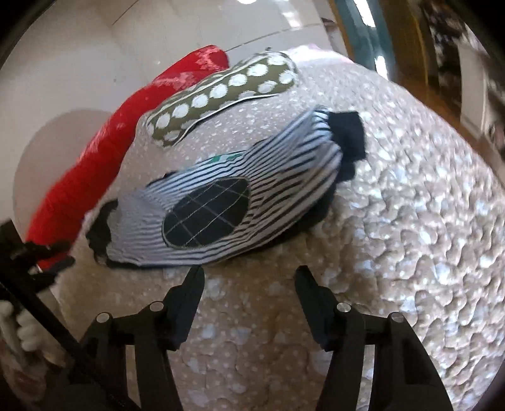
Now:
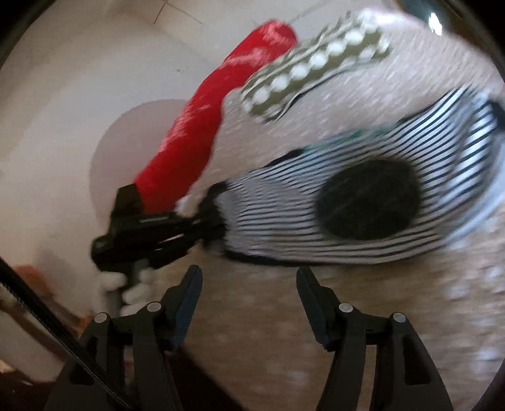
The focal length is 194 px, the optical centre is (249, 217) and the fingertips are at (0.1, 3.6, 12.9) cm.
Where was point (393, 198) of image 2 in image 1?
[225, 210]
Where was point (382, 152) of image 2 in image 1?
[230, 173]
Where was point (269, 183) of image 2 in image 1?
[144, 201]
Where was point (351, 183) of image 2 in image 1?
[197, 200]
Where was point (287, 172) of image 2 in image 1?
[157, 192]
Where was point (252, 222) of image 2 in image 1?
[125, 234]
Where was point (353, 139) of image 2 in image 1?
[211, 163]
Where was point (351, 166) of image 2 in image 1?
[203, 186]
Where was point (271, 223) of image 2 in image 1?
[138, 234]
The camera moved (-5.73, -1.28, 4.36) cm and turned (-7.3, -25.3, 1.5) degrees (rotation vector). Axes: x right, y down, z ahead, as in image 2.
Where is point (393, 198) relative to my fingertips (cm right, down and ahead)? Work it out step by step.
In image 1: (225, 210)
Lens distortion: too large to triangulate
Depth by eye: about 11.5 cm
Right of the camera: about 10.7 cm
Down from the camera: about -1.4 cm
Offset = (right, down, depth) - fingertips = (10.7, -1.4, 11.5) - (0.1, 3.6, 12.9) = (10.6, -5.0, -1.4) cm
Between the fingers? no
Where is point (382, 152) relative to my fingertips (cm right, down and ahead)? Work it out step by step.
In image 1: (230, 173)
Lens distortion: too large to triangulate
Depth by eye: about 13.9 cm
Right of the camera: about 12.0 cm
Down from the camera: about -5.9 cm
Offset = (right, down, depth) - fingertips = (12.0, -5.9, 13.9) - (0.1, 3.6, 12.9) = (11.9, -9.5, 1.0) cm
Between the fingers? no
